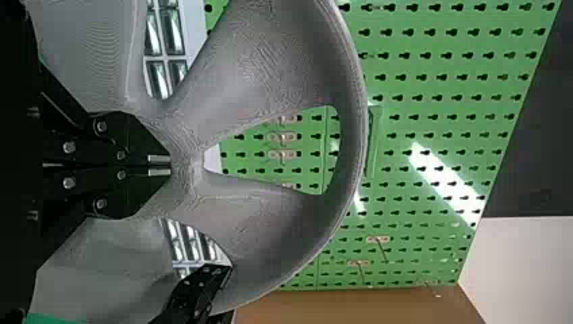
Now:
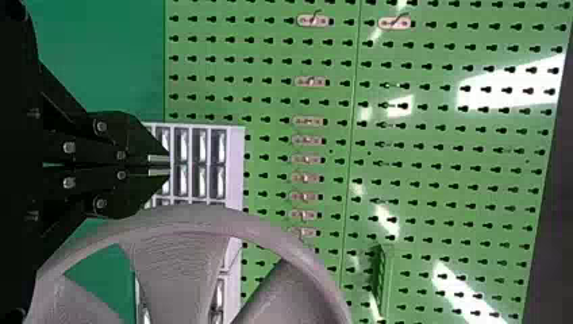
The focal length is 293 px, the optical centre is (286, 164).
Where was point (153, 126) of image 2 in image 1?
out of view
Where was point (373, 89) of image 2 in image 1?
out of view
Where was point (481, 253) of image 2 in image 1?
[466, 124]
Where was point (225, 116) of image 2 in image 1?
out of view
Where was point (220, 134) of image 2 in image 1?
out of view
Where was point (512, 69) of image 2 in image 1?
out of view
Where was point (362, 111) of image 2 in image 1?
out of view
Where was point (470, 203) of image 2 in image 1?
[463, 69]
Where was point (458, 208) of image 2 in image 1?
[449, 76]
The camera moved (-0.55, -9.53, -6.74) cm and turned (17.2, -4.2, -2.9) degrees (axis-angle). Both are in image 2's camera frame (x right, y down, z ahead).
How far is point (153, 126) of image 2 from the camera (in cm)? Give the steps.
In image 1: out of view, so can't triangulate
Estimated depth ≈ 63.0 cm
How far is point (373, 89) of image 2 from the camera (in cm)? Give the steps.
In image 1: out of view, so can't triangulate
Estimated depth ≈ 73.4 cm
